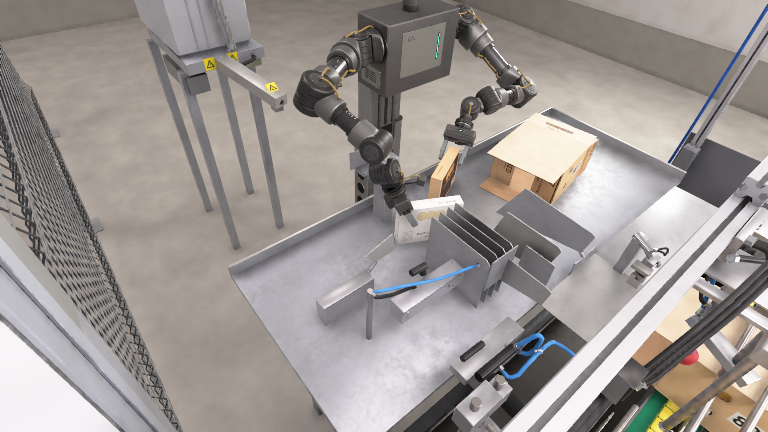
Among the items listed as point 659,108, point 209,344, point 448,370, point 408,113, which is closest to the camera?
point 448,370

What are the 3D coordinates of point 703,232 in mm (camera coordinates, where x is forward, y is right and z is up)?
(632, 483, -25)

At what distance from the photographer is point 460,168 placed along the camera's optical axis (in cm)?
170.9

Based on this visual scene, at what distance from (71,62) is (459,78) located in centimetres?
400.3

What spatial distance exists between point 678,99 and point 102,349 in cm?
507.0

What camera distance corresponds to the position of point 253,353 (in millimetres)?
2068

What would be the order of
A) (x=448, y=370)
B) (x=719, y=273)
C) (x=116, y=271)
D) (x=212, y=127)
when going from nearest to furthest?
(x=719, y=273) < (x=448, y=370) < (x=116, y=271) < (x=212, y=127)

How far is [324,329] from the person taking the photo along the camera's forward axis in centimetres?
115.2

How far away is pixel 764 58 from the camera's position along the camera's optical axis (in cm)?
382.8

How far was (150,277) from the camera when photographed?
2.378 m

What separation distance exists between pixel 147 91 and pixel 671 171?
13.679 feet

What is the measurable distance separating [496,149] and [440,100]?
262.5 cm

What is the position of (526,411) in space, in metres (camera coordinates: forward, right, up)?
(0.429, 0.146, -0.201)

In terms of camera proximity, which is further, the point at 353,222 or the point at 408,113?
the point at 408,113

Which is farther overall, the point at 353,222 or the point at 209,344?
the point at 209,344

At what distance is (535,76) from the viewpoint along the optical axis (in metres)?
4.467

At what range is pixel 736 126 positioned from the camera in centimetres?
385.6

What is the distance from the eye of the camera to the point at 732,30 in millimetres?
3921

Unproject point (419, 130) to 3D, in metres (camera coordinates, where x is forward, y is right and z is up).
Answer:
(3.607, 0.306, 0.737)

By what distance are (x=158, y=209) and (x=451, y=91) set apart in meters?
2.826

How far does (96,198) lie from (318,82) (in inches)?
97.24

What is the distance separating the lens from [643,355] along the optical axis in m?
1.088
